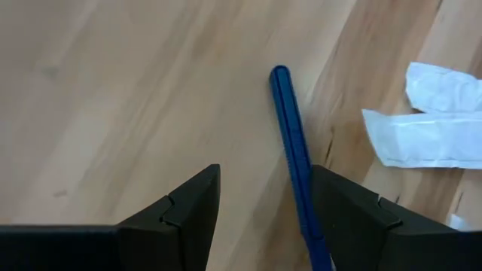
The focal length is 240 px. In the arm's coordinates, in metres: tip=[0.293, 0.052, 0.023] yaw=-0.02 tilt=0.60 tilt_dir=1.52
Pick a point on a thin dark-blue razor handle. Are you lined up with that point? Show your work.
Thin dark-blue razor handle: at (296, 150)
Where the gripper would land, going straight down: (262, 182)
Offset right in the image ≈ 0.017 m
Offset up in the image ≈ 0.014 m
Image right, in the arm's axes = (cos(yaw), sin(yaw)) = (cos(-0.02), sin(-0.02)) = (1.000, -0.020)
Image up, in the arm's axes = (-sin(yaw), cos(yaw)) = (0.020, 1.000)
Move = offset right × image right + offset up × image up = 0.017 × (1.000, -0.020) + 0.014 × (0.020, 1.000) = (0.017, 0.014) m
Target = tip + move = (0.293, 0.052) + (0.017, 0.014) = (0.310, 0.066) m
Length of the move = √(0.017² + 0.014²) = 0.022 m
Lined up (within 0.02 m)? 0.022 ≥ 0.02, so no
